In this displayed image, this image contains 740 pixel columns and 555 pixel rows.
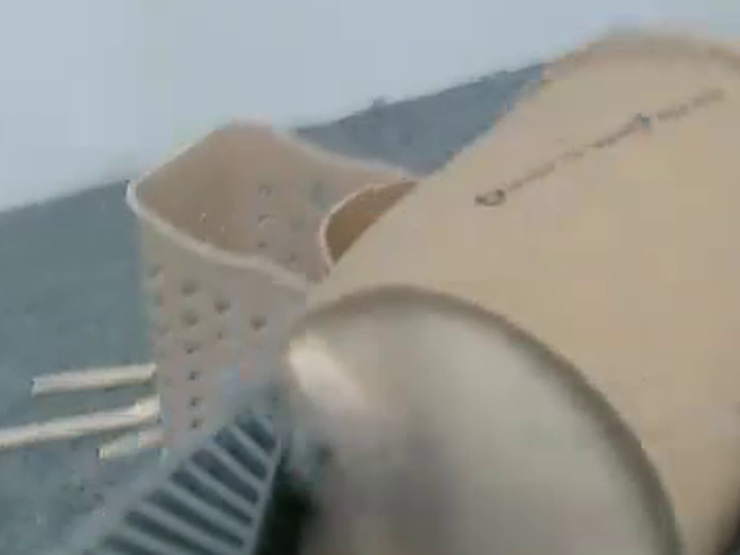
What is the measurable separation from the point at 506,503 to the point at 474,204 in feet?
0.118

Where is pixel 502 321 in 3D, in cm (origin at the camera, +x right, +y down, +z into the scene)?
(1.4, 0.5, 10.1)

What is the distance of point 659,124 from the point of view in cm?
13.2

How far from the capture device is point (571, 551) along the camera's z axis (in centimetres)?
10.3

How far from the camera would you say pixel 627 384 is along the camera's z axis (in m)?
0.101

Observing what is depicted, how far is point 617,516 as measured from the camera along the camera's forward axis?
0.101 metres

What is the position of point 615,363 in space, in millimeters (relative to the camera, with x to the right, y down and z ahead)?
(26, 9, 102)

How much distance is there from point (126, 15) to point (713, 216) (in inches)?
19.97

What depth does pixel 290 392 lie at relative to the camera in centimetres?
10.7

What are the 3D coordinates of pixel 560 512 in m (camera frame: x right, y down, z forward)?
(0.020, 0.025, 0.103)

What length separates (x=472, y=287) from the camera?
0.337ft

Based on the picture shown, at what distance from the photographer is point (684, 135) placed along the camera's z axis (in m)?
0.131

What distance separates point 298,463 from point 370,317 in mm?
19

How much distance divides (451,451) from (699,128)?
0.061 m

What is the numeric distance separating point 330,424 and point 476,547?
0.021m

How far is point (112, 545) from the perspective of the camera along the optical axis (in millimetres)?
95

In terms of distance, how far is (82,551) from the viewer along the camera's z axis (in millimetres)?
94
